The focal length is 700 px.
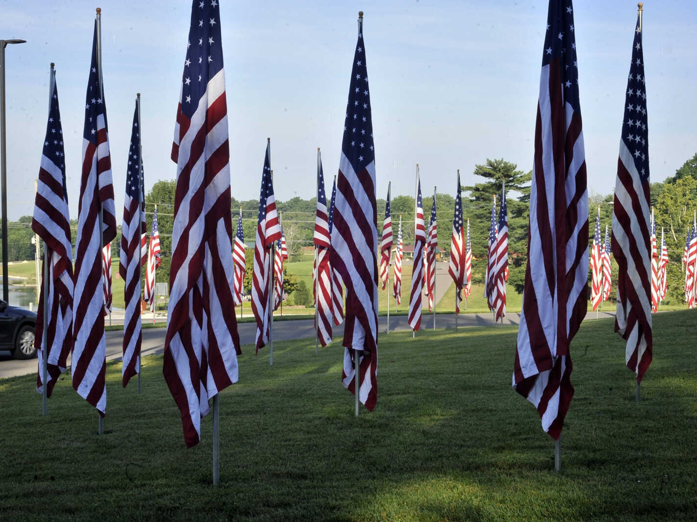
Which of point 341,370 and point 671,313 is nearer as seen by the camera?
point 341,370

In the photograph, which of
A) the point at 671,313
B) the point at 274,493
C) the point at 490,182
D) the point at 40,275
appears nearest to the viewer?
the point at 274,493

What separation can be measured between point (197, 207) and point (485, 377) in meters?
7.92

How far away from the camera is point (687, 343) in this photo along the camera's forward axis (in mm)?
15119

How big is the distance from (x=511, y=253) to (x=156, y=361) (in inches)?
1987

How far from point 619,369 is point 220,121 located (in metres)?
9.35

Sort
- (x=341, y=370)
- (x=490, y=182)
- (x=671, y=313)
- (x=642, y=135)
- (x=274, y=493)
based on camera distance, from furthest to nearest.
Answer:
1. (x=490, y=182)
2. (x=671, y=313)
3. (x=341, y=370)
4. (x=642, y=135)
5. (x=274, y=493)

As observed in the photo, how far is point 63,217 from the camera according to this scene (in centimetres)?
978

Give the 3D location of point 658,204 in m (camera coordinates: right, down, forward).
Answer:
(28.41, -5.23, 64.44)

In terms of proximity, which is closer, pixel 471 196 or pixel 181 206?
pixel 181 206

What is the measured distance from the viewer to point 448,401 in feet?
34.2

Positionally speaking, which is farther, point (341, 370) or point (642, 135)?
point (341, 370)

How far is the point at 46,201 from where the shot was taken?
381 inches

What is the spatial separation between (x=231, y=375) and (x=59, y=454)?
265 cm

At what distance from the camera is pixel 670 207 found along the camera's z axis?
62.2m

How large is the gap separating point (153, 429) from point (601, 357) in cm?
929

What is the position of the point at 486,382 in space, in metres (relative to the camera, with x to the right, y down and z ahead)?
(2.42, 2.12, 12.22)

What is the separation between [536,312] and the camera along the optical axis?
22.6 ft

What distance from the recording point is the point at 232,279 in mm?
6606

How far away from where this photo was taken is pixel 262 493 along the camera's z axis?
609 centimetres

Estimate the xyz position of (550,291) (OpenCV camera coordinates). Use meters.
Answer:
(1.98, 0.30, 6.89)

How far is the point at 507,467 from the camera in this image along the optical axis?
22.5ft

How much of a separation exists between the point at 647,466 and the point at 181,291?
4626mm
